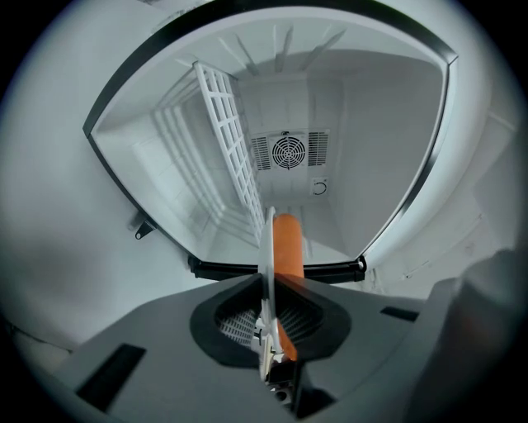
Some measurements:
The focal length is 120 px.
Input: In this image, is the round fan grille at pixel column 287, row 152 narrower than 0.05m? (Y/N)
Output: N
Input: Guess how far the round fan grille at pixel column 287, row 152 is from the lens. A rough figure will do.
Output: The depth is 12in.
